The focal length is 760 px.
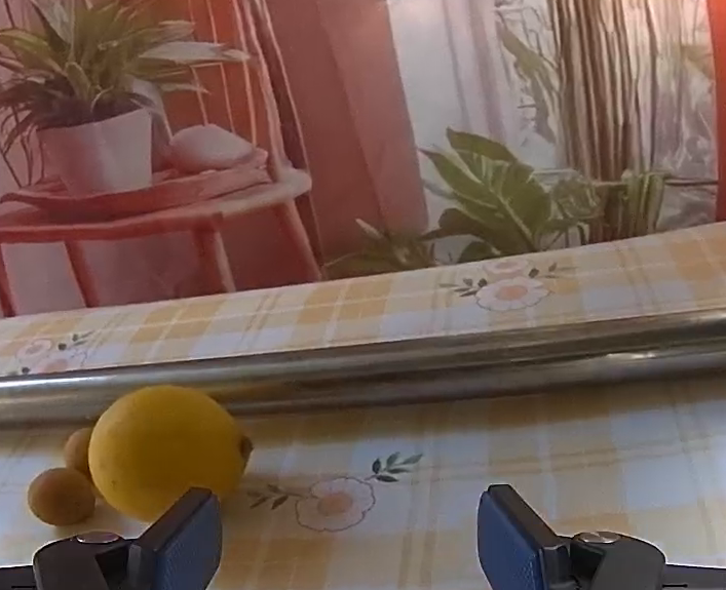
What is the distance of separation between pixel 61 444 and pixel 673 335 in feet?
0.96

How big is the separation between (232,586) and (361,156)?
21.09 inches

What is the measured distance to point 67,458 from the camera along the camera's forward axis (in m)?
0.32

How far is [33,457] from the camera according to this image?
35.7 centimetres

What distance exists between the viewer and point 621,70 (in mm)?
630

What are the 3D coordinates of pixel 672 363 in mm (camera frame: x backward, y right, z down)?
(-299, 128, 28)

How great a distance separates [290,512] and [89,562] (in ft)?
0.68

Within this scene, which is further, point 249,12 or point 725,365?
point 249,12

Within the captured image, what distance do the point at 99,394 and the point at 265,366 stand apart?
9.0cm

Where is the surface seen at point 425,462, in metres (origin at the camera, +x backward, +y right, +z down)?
(-0.302, 0.025, 0.067)

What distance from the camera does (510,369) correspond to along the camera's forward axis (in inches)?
12.40

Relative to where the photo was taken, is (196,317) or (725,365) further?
(196,317)

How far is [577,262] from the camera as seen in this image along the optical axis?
42.6 centimetres

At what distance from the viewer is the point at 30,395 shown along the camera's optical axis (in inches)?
14.59

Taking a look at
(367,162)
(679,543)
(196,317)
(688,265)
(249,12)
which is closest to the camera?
(679,543)

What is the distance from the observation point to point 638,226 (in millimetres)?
690

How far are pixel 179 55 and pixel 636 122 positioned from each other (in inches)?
17.08

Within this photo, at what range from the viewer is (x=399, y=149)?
726mm

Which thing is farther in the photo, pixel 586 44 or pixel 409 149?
pixel 409 149

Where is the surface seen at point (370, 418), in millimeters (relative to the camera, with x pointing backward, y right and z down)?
(-334, 3, 54)

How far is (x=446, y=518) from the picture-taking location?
27.2 centimetres

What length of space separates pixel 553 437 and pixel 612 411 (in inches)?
1.08

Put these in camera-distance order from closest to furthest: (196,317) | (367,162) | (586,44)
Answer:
(196,317) → (586,44) → (367,162)
